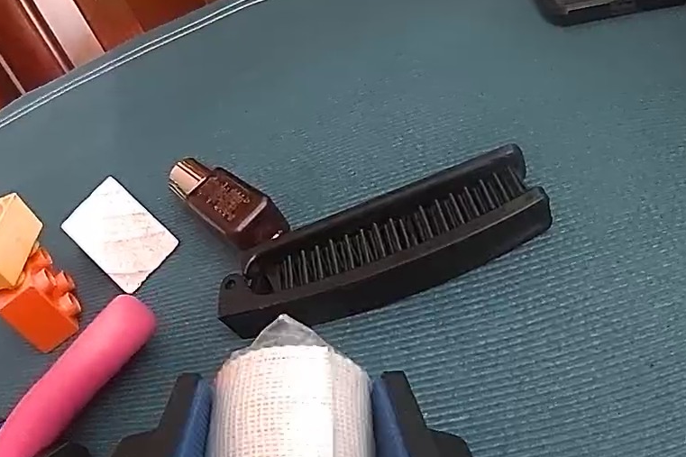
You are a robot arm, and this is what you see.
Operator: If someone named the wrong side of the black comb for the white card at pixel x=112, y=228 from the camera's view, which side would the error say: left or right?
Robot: right
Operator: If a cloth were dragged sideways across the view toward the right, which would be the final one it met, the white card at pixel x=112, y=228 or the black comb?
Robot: the black comb
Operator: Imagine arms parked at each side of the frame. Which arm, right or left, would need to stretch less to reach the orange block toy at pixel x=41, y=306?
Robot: left
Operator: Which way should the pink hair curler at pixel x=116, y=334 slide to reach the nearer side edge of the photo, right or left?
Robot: left
